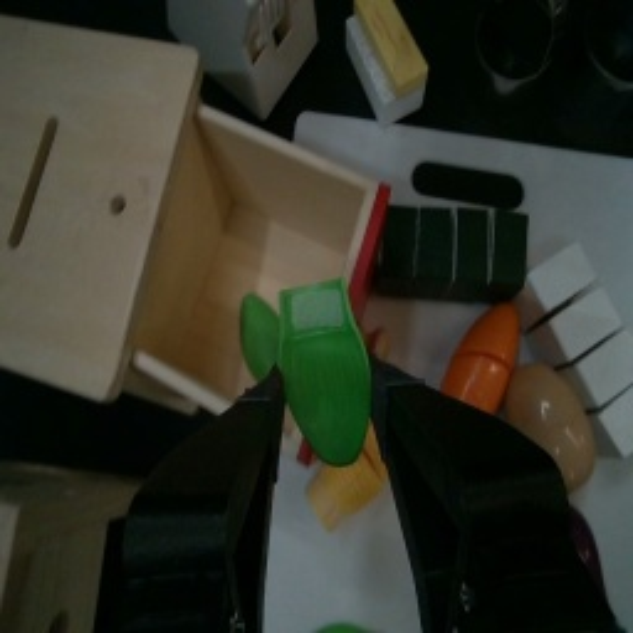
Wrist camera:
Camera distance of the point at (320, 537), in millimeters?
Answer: Approximately 248mm.
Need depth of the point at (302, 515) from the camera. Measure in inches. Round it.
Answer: Looks like 10in.
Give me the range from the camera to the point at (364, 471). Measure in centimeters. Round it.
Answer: The point at (364, 471) sits about 23cm away.
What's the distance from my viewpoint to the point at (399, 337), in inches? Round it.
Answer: Close to 10in.
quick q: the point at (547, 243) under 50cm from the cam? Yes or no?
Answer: yes
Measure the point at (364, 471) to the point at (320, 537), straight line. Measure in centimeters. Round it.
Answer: Best guess: 5cm.
